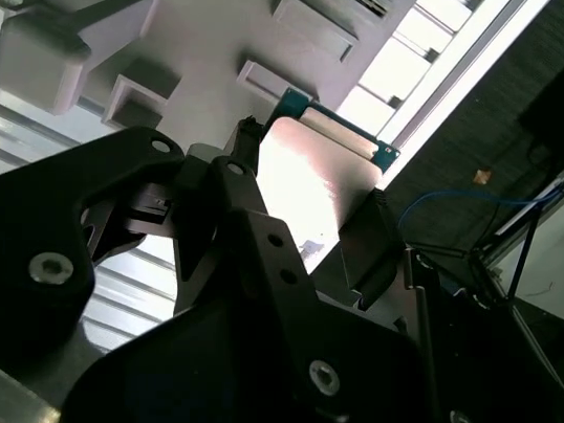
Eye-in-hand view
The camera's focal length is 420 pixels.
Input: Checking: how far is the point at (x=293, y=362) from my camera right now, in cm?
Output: About 6.4 cm from the camera.
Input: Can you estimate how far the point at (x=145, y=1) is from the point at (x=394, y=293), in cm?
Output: roughly 21.8 cm
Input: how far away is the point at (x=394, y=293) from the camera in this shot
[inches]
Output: The depth is 4.6 in.
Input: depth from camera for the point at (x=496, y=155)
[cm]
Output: Depth: 123.1 cm.
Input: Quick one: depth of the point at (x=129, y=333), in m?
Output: That's 0.456 m.
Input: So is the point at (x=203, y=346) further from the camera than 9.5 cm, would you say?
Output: Nope
